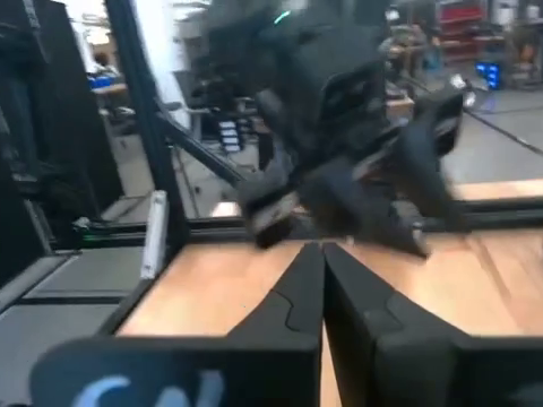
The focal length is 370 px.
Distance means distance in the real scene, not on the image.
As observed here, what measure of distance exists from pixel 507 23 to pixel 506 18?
1.97 inches

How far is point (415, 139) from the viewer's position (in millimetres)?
255

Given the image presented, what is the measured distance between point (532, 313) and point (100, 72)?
4016mm

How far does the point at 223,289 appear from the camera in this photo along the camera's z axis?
0.537 m

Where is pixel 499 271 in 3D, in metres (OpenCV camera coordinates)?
(0.302, 0.091, 0.478)

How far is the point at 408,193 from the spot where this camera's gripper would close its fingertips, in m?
0.164

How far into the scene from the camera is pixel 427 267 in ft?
1.683

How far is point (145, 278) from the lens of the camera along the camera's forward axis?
0.591 metres

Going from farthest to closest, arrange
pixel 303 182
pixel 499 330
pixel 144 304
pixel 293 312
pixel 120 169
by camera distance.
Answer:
pixel 120 169
pixel 144 304
pixel 499 330
pixel 303 182
pixel 293 312

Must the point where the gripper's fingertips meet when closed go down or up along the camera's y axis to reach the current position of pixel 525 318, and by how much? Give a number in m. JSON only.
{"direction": "down", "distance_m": 0.108}

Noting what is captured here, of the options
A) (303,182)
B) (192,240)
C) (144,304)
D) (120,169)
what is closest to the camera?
(303,182)

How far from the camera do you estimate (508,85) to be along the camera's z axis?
13.562 feet

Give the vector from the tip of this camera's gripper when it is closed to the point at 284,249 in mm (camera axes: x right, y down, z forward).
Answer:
(9, 59, 513)

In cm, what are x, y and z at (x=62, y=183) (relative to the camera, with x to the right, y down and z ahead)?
(-41.5, -3.9, 73.9)

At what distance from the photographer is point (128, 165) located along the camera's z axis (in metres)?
4.084

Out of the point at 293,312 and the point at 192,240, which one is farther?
the point at 192,240

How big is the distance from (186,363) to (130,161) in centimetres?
446.3

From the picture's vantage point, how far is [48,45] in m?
2.724

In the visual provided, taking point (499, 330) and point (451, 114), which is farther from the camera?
point (499, 330)

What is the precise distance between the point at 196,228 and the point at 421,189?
533 mm

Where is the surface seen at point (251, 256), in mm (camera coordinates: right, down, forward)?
(-33, 88, 617)

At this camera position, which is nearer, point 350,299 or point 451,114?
point 350,299

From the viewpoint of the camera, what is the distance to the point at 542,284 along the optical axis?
441 millimetres

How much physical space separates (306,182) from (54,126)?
3076 millimetres

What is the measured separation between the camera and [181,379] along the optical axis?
0.115ft

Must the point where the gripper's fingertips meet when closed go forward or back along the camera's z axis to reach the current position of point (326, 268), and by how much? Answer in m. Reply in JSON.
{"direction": "back", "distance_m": 0.021}

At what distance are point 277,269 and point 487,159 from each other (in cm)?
310.1
